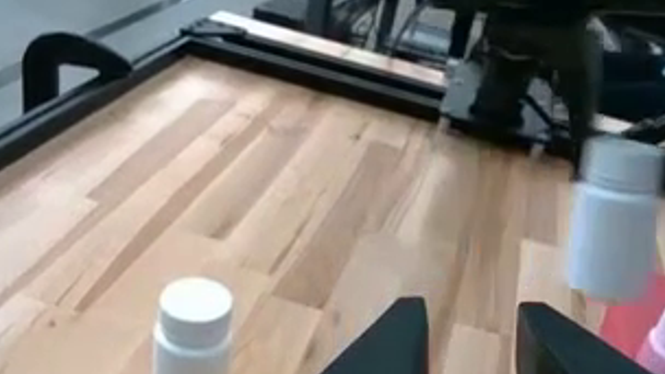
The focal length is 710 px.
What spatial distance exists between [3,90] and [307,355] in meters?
2.39

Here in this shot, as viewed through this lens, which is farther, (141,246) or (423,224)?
(423,224)

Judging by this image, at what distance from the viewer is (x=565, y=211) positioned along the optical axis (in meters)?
0.67

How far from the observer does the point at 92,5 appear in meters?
3.42

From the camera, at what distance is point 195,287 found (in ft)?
1.22

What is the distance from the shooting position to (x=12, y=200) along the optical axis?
1.779 ft

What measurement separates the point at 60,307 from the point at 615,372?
424mm

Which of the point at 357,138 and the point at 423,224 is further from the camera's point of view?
the point at 357,138

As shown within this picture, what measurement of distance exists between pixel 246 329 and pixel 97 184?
199 mm

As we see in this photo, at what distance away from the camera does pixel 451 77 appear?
89.4cm

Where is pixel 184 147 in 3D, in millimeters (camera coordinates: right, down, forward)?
(-129, -35, 654)

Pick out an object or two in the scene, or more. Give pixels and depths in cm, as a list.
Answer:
- carried bottle (617, 221): 30.2 cm

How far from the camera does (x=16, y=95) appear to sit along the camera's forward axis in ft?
8.25

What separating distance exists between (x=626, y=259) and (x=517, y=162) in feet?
1.49

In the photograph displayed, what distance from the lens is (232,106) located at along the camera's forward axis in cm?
75.3

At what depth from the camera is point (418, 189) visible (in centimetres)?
66.1

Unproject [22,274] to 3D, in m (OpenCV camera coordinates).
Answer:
(-0.194, 0.056, 0.471)
